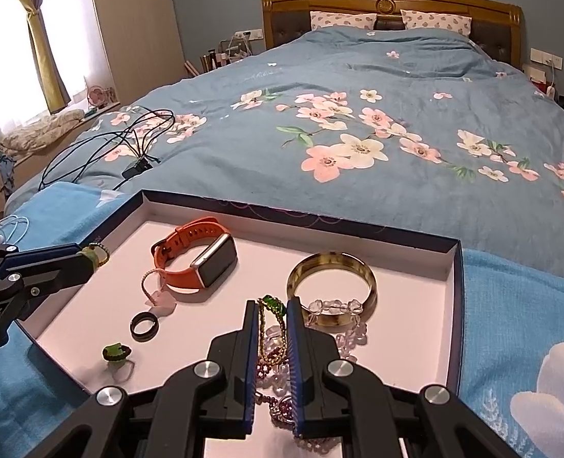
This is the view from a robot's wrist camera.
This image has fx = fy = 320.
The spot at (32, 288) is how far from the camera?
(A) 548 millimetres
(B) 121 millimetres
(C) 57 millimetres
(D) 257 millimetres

(B) 121 millimetres

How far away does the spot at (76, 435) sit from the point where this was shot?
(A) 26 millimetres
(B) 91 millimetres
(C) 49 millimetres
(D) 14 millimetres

(C) 49 millimetres

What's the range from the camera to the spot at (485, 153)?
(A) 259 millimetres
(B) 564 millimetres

(B) 564 millimetres

